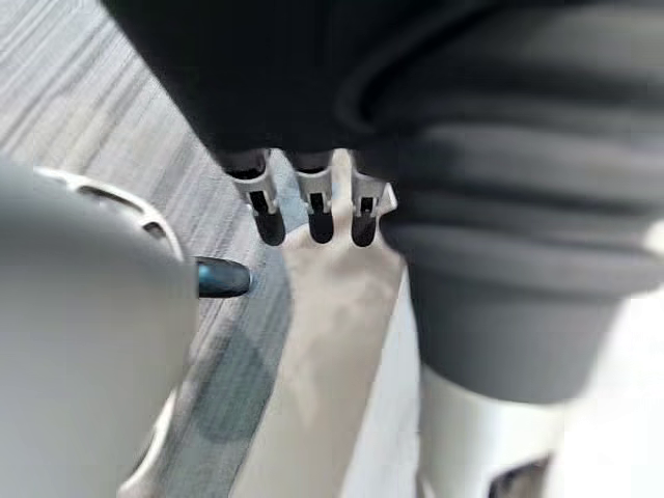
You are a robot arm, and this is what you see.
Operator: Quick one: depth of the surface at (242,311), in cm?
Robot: 57.5 centimeters
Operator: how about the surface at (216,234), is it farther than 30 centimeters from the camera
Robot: yes
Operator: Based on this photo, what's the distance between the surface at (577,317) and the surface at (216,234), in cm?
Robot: 60.4 centimeters
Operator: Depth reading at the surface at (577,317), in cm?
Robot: 6.4 centimeters
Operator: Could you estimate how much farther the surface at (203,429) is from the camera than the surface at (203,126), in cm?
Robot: 44.1 centimeters
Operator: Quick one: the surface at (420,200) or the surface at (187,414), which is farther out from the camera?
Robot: the surface at (187,414)
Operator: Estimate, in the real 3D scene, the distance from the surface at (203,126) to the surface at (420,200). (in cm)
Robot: 5.8 centimeters
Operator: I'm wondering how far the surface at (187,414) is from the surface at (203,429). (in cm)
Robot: 3.7 centimeters
